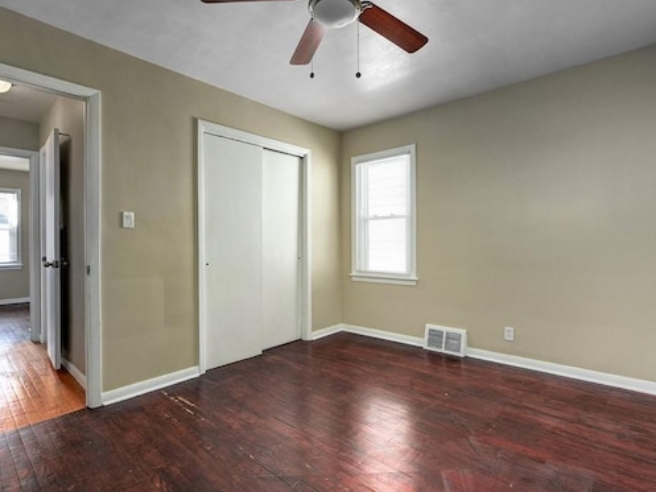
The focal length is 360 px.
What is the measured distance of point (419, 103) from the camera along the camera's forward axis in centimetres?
384

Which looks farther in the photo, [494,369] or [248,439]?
[494,369]

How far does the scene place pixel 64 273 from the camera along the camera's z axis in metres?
3.44

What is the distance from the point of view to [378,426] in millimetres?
2360

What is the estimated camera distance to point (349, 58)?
111 inches

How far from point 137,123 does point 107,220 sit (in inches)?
32.3

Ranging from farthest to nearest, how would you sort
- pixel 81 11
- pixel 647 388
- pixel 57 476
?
pixel 647 388, pixel 81 11, pixel 57 476

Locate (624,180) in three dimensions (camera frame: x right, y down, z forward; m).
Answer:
(2.34, -0.52, 2.90)

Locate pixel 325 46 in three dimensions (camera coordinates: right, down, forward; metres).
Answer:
(-0.02, -1.48, 2.64)

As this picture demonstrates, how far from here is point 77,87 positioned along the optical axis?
97.8 inches

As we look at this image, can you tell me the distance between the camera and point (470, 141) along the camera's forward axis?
3700 millimetres

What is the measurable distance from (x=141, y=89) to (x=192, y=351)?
2243 mm

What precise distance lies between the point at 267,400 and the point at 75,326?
1919 millimetres

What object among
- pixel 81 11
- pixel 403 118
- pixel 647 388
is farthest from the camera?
pixel 403 118

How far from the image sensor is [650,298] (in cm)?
283

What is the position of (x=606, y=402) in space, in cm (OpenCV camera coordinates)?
(201, 113, 269)

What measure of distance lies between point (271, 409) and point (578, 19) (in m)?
3.37

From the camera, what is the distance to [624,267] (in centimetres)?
292

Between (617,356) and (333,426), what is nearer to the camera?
(333,426)

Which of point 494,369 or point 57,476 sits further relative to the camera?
point 494,369

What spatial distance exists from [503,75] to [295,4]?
206 centimetres

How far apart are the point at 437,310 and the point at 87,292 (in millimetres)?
3256

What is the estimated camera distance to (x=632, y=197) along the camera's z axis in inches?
113
